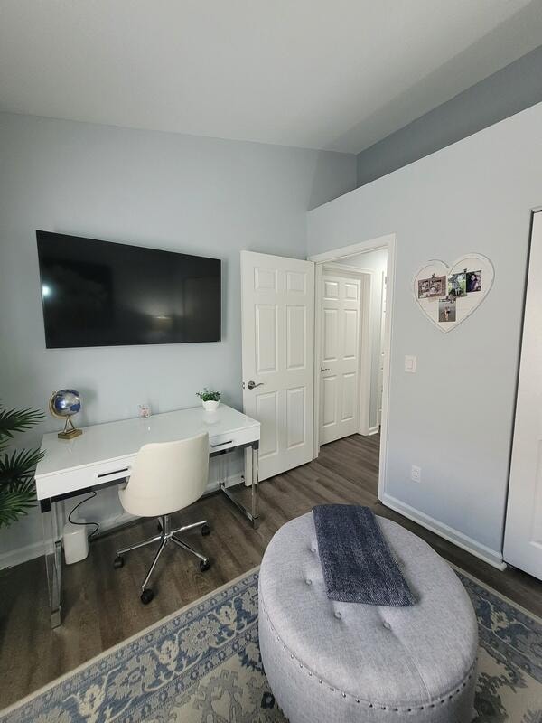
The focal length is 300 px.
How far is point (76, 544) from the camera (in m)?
1.847
